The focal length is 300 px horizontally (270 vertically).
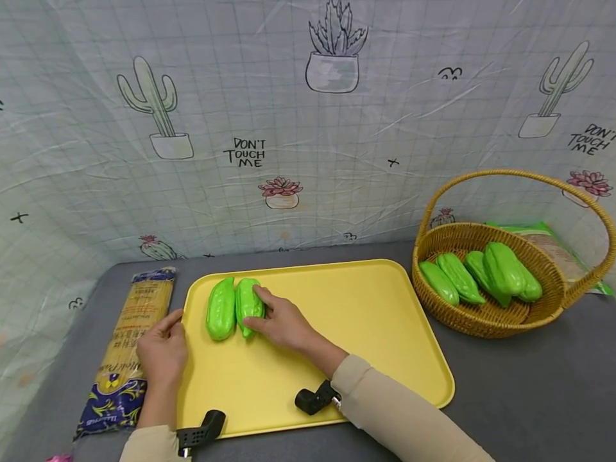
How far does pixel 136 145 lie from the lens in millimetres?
494

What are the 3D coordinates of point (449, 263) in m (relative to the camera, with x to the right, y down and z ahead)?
(0.276, 0.069, 0.574)

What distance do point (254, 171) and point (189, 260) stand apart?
0.284m

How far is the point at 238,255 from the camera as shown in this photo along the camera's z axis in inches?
27.50

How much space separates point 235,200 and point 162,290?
9.25 inches

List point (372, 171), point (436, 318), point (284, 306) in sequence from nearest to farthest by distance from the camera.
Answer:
point (284, 306), point (436, 318), point (372, 171)

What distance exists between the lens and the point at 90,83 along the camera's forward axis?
16.52 inches

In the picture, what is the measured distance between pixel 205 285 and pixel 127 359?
180 mm

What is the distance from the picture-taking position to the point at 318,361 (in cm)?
41.7

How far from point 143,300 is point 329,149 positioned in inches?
17.74

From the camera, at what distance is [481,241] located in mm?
629

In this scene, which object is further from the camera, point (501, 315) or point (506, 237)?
point (506, 237)

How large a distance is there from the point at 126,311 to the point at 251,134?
40.5 centimetres

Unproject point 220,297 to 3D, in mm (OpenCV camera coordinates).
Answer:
(-153, 129, 535)

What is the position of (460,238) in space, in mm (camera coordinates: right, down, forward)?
(332, 18, 640)

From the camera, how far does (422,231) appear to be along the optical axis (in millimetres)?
550

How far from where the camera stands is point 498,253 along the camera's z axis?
20.69 inches

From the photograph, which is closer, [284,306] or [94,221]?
[284,306]

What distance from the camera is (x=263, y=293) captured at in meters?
0.516

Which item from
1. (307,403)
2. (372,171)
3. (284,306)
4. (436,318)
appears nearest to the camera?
(307,403)

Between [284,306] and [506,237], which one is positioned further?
[506,237]

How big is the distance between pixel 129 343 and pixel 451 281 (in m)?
0.563

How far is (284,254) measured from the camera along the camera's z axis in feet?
2.334
